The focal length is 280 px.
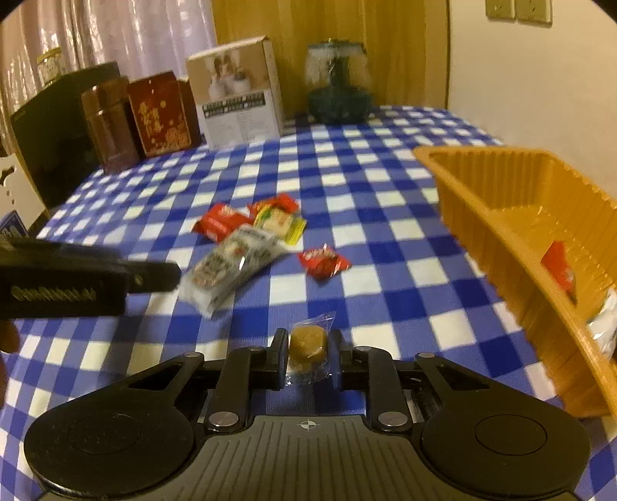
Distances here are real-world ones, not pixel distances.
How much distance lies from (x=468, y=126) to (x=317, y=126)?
31.2 cm

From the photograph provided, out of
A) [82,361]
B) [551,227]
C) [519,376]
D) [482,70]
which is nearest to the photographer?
[519,376]

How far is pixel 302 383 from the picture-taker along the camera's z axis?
0.525 feet

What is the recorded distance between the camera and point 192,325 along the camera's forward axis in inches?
7.95

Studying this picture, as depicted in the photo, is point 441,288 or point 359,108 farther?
point 359,108

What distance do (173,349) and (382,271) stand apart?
0.168 metres

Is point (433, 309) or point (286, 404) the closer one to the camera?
point (286, 404)

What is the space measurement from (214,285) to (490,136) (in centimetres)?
54.6

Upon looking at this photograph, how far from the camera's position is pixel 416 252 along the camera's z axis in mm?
231

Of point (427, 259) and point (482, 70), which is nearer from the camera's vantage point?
point (427, 259)

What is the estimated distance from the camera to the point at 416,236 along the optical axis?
0.245 m

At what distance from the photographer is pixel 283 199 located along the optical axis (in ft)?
0.961

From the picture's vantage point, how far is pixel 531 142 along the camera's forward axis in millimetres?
336

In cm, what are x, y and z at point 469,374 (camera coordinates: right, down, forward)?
(4.8, 3.2, 7.2)

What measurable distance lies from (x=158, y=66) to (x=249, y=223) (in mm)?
1402

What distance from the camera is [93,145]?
17.10 inches

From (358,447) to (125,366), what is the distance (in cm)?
19.7

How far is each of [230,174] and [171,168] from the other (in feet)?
0.469

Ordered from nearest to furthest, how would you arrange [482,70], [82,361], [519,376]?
[519,376], [82,361], [482,70]

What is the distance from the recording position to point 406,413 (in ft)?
0.193

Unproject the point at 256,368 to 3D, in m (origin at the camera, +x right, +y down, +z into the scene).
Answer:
(-0.016, 0.033, 0.089)

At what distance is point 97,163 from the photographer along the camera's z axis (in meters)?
0.629

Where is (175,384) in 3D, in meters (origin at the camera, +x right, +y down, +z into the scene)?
(-0.036, 0.032, 0.068)
